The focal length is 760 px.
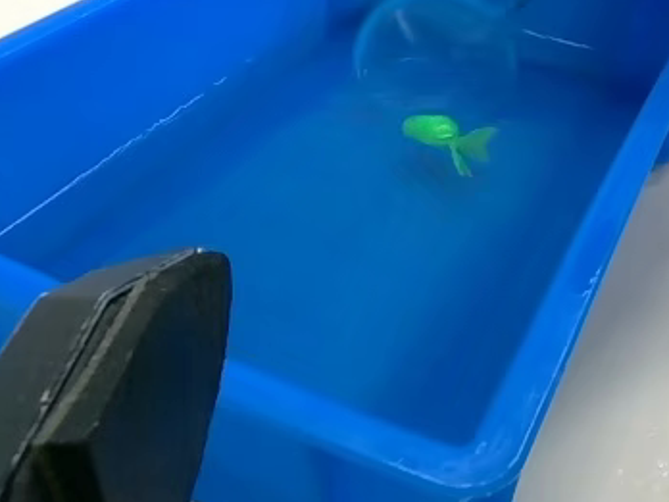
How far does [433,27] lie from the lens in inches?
14.22

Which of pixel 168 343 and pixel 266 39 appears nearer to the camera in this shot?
pixel 168 343

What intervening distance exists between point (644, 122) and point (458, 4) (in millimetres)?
161

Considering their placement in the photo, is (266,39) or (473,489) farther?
(266,39)

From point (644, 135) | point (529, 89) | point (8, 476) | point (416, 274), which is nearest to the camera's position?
point (8, 476)

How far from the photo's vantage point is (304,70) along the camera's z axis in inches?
13.91

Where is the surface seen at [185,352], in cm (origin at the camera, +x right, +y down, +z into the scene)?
(-1.5, 1.1, 8.1)

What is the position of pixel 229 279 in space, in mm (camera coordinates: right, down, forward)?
(-14, 4, 102)

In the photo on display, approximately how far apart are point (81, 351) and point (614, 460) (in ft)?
0.606

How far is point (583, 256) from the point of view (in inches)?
6.77

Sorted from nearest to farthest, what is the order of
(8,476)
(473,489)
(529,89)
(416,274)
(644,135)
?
(8,476)
(473,489)
(644,135)
(416,274)
(529,89)

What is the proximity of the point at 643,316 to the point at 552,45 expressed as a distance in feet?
0.462

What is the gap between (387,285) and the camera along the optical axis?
0.826ft

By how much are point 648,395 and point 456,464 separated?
0.128m

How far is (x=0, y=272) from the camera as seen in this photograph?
16.6cm

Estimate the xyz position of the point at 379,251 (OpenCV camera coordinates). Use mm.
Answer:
(16, 0, 264)

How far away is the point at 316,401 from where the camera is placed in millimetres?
139

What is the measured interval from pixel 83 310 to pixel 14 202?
0.196m

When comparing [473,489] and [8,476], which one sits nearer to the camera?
[8,476]

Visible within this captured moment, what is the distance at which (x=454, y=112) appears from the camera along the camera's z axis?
325 mm

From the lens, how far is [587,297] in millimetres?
162

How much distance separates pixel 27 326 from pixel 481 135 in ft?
0.857

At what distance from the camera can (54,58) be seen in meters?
0.246
